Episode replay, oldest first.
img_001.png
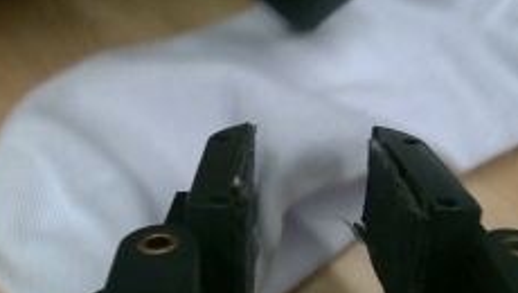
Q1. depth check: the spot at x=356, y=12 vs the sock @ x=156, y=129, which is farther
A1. spot at x=356, y=12

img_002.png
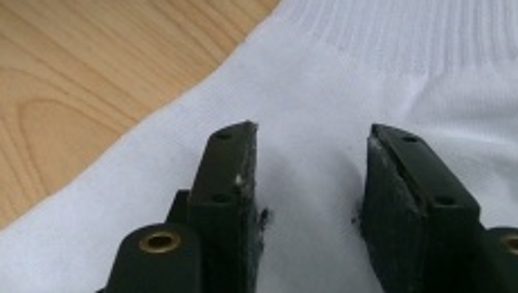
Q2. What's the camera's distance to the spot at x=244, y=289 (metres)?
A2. 0.076

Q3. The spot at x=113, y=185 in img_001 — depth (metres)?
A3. 0.111

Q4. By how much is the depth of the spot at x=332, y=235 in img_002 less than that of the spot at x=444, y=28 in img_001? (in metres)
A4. 0.061

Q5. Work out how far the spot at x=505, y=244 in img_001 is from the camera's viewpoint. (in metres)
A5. 0.068

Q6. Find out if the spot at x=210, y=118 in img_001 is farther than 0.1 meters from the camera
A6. Yes

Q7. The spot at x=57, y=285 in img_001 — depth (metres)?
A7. 0.099

